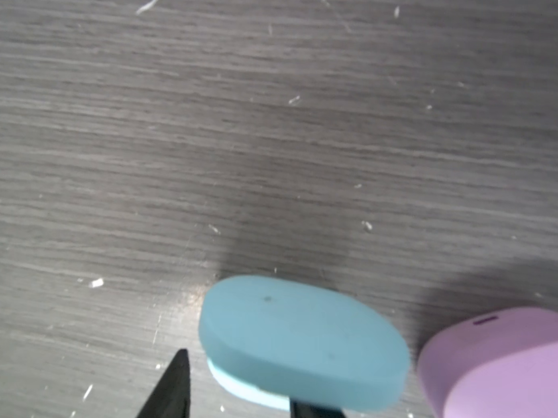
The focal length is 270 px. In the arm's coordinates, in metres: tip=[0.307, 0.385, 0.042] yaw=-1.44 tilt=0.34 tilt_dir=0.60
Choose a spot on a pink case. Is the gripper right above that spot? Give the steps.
Pink case: at (524, 378)
Spot straight below the gripper: (254, 323)
Offset right in the picture ≈ 0.089 m
Offset up in the picture ≈ 0.002 m
Picture right, in the arm's axes = (cos(yaw), sin(yaw)) = (cos(-1.44), sin(-1.44)) = (0.130, -0.991)
Picture up, in the arm's axes = (-sin(yaw), cos(yaw)) = (0.991, 0.130)
Move = offset right · picture right + offset up · picture up = 0.089 · (0.130, -0.991) + 0.002 · (0.991, 0.130) = (0.014, -0.088) m
New position = tip + move = (0.307, 0.385) + (0.014, -0.088) = (0.321, 0.297) m
Length of the move = √(0.014² + (-0.088)²) = 0.089 m
Lined up (within 0.02 m)? 0.089 ≥ 0.02, so no
